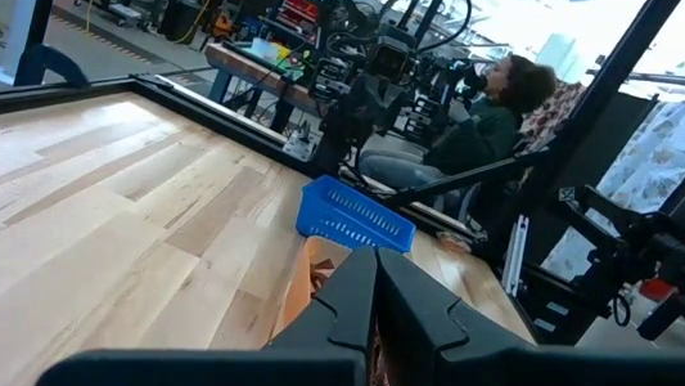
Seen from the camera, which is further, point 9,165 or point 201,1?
point 201,1

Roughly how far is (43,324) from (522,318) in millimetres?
613

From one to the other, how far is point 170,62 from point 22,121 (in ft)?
14.961

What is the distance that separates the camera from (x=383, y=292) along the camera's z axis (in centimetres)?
8.6

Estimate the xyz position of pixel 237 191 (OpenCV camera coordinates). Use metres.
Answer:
(-0.144, -0.003, 0.567)

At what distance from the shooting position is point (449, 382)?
0.055 metres

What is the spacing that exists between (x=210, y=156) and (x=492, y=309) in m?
0.484

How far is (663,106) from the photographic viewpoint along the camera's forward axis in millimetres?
2889

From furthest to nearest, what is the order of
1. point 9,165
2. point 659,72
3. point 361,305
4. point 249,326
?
point 659,72 → point 9,165 → point 249,326 → point 361,305

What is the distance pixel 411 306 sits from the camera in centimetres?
7.2

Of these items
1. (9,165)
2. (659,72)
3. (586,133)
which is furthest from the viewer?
(659,72)

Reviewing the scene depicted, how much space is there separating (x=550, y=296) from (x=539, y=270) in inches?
2.10

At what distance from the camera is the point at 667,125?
2710 millimetres

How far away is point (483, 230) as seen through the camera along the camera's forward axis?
2.742ft

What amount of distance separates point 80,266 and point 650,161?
3236 mm

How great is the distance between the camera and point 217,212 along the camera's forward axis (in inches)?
19.39

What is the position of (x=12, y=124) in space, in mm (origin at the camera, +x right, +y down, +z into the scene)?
(-362, -75, 451)

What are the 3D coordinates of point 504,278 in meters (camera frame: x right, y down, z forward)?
(0.285, 0.151, 0.733)

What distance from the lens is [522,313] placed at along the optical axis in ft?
2.154

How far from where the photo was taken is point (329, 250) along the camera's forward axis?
410 millimetres

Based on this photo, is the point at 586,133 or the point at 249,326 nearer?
the point at 249,326

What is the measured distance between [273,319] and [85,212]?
0.652 ft

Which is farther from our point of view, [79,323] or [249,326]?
[249,326]
